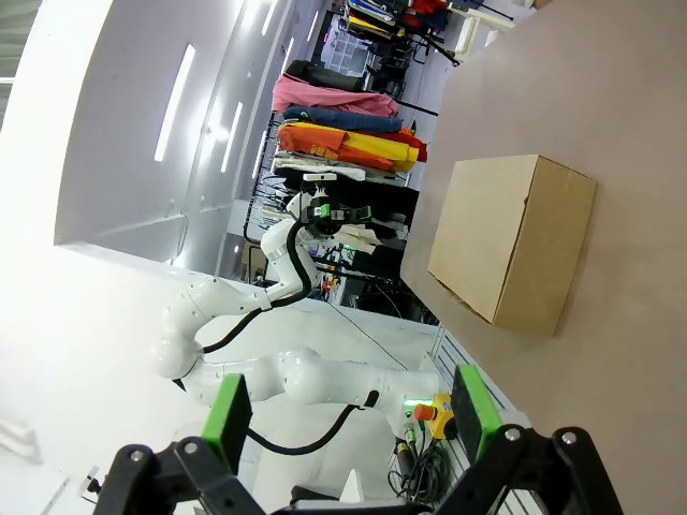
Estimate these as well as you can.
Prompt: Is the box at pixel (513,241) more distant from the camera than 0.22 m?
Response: Yes

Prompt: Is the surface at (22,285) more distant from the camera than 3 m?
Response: No

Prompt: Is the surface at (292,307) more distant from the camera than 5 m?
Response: No

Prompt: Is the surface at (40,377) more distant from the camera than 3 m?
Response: No

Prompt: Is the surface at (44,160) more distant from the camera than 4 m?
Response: No

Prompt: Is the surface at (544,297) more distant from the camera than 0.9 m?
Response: No

